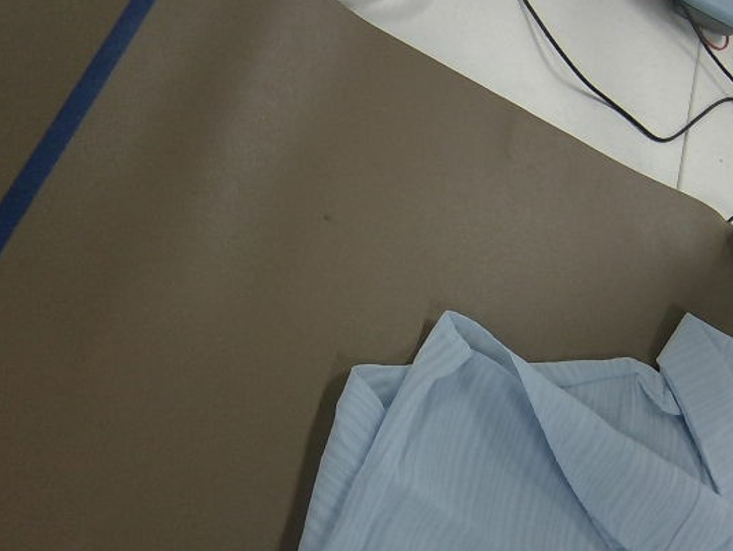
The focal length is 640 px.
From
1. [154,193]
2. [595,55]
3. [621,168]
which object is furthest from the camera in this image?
[595,55]

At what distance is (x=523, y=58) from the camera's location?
0.52 metres

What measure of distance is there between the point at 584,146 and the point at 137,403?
0.917 feet

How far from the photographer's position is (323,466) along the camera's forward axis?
27.6 centimetres

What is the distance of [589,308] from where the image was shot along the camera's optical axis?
0.35 meters

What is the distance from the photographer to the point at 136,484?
25.1 cm

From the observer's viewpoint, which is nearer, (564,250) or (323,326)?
(323,326)

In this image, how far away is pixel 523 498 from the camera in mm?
305

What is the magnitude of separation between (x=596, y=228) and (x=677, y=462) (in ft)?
0.44

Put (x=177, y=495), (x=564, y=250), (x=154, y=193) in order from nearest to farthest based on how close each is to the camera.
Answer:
(x=177, y=495) → (x=154, y=193) → (x=564, y=250)

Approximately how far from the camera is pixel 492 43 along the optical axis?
511 millimetres

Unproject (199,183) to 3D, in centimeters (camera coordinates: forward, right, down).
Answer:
(29.0, -7.5, -4.2)

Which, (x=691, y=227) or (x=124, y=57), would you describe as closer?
(x=124, y=57)

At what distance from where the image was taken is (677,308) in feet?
1.20

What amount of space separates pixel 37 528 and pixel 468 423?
7.19 inches

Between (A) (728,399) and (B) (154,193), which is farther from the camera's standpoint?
(A) (728,399)

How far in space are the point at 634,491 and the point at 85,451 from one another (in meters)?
0.26

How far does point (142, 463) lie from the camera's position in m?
0.25

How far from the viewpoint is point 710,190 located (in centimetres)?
55.4

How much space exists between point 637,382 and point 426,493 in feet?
0.45

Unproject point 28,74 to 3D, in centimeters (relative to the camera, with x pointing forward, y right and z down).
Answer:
(27.6, -14.5, -8.6)

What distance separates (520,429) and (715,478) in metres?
0.12

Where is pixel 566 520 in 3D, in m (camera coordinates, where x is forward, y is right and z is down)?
(0.309, 0.097, 0.118)
